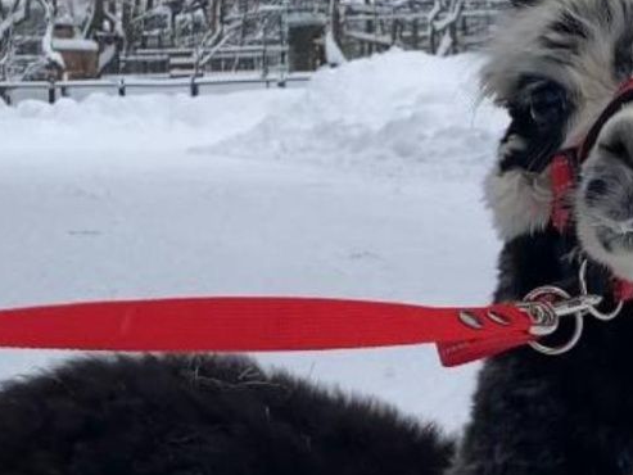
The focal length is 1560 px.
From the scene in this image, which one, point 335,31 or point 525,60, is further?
point 335,31

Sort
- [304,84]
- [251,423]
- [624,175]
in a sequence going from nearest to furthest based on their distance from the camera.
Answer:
[624,175]
[251,423]
[304,84]

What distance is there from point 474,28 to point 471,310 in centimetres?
77

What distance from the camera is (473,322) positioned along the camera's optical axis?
79.1 inches

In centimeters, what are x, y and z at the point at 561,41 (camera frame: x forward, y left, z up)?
(204, -32, 26)

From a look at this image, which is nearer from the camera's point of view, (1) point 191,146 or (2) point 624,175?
(2) point 624,175

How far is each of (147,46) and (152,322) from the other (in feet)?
135

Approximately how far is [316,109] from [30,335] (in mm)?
20654

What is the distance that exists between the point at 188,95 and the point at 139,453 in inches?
1084

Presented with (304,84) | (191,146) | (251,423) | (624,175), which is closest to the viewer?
(624,175)

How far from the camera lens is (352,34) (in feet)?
123

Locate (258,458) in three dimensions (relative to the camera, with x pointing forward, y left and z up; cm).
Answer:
(247, 9, -35)

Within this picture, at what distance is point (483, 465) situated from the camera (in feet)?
6.60

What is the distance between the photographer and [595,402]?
1922 millimetres

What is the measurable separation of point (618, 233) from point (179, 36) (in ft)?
134

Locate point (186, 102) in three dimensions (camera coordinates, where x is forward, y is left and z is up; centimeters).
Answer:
(2801, 229, 240)

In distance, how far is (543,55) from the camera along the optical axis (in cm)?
205

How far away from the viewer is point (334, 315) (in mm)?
2108

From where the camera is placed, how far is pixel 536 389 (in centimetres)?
197

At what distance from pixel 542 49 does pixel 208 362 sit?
3.62 ft

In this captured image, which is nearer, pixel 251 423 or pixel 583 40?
pixel 583 40

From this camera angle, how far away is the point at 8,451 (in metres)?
2.65

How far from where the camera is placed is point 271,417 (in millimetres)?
2627
